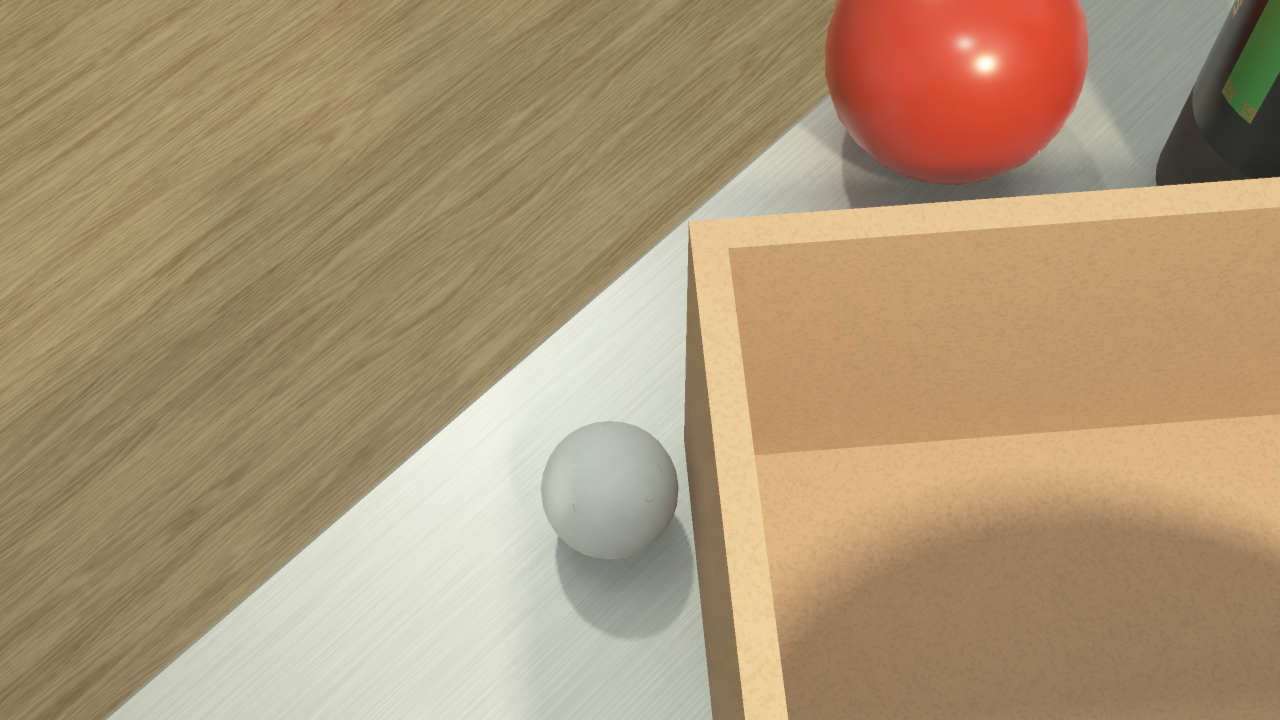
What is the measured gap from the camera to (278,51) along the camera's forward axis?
1.706 meters

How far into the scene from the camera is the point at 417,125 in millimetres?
1650

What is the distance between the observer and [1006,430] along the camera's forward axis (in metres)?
0.445

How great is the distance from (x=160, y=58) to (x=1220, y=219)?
155.7 centimetres

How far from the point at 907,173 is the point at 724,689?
0.649 ft

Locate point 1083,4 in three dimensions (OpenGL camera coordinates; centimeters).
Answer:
(16.2, 13.0, -53.5)

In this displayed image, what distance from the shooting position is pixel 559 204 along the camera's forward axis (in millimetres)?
1595

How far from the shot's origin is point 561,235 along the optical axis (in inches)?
62.01

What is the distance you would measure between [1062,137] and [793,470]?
0.530 feet

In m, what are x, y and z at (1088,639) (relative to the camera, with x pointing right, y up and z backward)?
(0.128, -0.080, -0.416)

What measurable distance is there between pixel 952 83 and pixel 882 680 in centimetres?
17.7

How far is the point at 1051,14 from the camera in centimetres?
44.1

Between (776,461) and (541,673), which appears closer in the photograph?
(541,673)

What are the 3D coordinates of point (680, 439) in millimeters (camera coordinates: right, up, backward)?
(13, -25, -452)

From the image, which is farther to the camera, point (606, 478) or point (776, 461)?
point (776, 461)

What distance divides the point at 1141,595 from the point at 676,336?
16.1 cm

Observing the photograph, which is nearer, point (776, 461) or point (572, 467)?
point (572, 467)

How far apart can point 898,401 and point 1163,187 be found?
10.3 cm

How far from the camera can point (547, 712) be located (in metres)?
0.412

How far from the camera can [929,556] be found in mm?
429

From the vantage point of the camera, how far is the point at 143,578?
4.574ft
